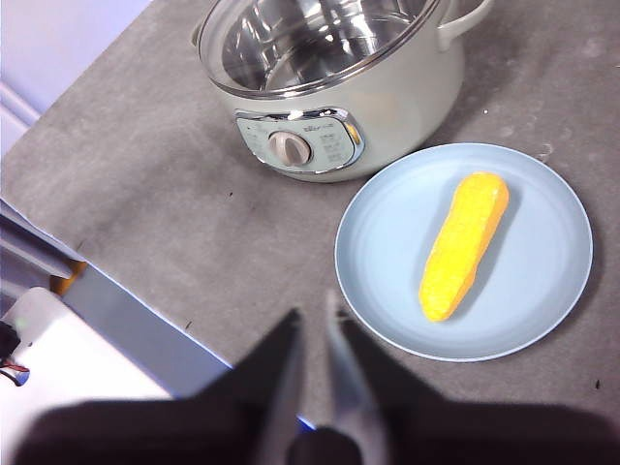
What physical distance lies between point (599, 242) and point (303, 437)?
0.997 ft

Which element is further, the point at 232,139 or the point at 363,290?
the point at 232,139

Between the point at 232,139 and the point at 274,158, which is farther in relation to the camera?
the point at 232,139

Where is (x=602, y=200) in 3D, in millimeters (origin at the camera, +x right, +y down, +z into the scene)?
(233, -26, 360)

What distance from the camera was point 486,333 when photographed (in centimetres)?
33.3

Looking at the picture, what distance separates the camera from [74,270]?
161.7cm

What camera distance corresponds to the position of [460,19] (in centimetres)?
34.6

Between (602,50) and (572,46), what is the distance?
28 millimetres

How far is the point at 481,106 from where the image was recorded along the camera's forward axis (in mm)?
451

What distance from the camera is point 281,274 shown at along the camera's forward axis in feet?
1.41

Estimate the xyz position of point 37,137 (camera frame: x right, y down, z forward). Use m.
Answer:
(-0.464, -0.156, 0.726)

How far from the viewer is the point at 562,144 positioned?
0.40m

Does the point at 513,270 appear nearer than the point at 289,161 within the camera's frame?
Yes

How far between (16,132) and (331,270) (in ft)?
4.33

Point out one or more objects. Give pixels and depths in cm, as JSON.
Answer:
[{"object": "plate", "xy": [387, 271], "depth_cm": 38.6}]

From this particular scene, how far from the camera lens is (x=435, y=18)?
1.134 ft

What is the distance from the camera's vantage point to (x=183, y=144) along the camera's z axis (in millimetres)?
585

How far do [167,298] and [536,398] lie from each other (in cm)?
34.9
